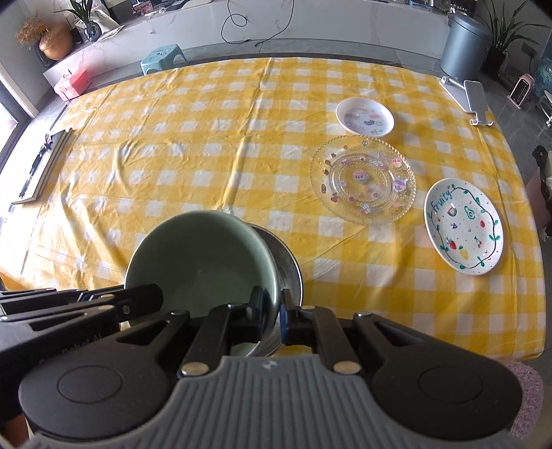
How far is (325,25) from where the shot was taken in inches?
43.30

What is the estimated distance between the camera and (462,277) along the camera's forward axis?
0.882 feet

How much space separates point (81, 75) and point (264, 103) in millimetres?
1952

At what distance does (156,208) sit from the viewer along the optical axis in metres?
0.358

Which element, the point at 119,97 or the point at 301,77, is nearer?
the point at 301,77

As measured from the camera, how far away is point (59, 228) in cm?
37.3

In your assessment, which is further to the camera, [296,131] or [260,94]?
[260,94]

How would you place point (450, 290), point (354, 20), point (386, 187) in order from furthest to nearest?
point (354, 20), point (386, 187), point (450, 290)

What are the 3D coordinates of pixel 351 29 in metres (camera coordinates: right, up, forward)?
(0.459, 1.166, 1.096)

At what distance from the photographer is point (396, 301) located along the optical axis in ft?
0.893

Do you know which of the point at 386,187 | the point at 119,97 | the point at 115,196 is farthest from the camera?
the point at 119,97

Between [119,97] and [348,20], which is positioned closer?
[119,97]

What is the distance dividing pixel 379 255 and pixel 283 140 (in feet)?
0.722

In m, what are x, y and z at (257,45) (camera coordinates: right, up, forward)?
(-0.085, 1.097, 1.228)

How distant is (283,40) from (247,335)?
1.641 m

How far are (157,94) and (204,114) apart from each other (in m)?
0.174

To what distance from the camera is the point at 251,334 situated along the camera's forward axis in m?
0.093

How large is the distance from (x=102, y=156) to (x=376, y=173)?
0.505 meters

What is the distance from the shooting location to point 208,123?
0.417 meters

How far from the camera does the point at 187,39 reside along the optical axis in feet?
4.061

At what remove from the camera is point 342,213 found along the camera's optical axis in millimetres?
312

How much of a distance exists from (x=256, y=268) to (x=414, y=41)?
1.692 meters

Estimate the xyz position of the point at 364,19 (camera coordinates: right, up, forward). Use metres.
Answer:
(0.522, 1.192, 1.010)
